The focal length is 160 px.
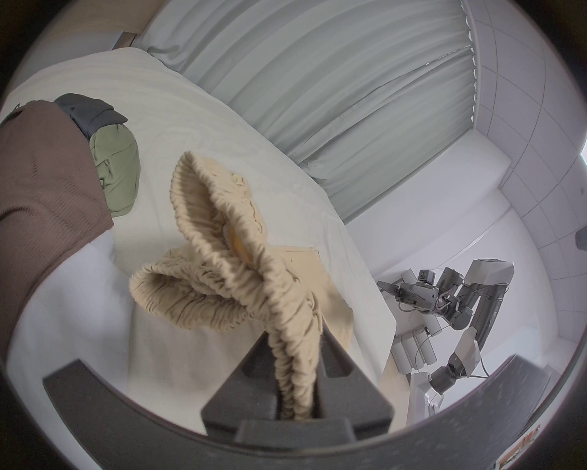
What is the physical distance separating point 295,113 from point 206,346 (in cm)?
130.3

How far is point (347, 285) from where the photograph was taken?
557 millimetres

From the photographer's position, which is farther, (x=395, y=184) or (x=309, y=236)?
(x=395, y=184)

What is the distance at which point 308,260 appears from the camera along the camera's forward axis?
0.409 metres

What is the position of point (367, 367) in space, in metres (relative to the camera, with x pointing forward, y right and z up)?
(0.350, 0.217, -0.383)

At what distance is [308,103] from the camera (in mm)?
922

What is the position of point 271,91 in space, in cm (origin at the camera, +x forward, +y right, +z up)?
(79.1, -14.0, 91.4)

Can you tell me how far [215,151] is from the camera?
0.377 meters

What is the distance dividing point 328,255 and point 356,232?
1.751 meters

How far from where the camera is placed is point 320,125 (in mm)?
1094

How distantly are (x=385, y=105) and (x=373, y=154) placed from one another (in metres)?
0.493

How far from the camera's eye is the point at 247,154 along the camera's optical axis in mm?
543

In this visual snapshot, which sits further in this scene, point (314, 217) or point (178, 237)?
point (314, 217)

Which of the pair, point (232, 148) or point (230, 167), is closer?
point (230, 167)

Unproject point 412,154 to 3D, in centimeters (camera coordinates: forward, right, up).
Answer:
(146.2, 140.6, 95.6)

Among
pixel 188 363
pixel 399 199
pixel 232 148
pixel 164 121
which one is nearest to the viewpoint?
pixel 188 363

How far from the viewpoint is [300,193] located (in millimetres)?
807

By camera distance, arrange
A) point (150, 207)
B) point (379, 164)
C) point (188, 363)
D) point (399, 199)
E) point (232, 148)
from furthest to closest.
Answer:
point (399, 199) > point (379, 164) > point (232, 148) > point (150, 207) > point (188, 363)

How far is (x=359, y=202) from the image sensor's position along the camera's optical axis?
195.8 cm

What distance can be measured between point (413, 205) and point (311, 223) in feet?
6.242

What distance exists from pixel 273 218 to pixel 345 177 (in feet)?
4.630

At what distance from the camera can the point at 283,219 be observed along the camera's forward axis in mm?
469

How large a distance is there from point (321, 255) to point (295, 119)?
41.38 inches
